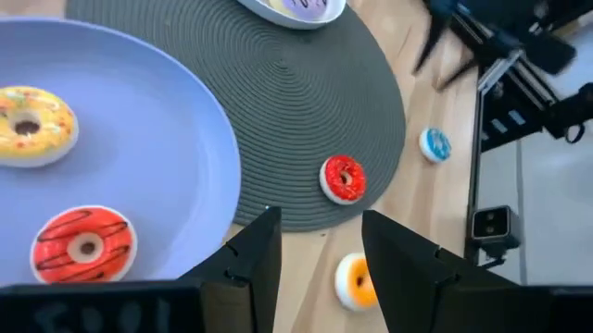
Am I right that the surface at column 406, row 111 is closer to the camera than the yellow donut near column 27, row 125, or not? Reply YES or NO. NO
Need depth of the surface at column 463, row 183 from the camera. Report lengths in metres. 0.426 metres
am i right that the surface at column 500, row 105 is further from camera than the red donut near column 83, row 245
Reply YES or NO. YES
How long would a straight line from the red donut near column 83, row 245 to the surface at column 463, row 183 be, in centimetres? 44.1 centimetres
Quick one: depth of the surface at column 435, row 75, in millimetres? 493 millimetres
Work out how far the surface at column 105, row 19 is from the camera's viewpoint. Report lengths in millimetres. 253 millimetres
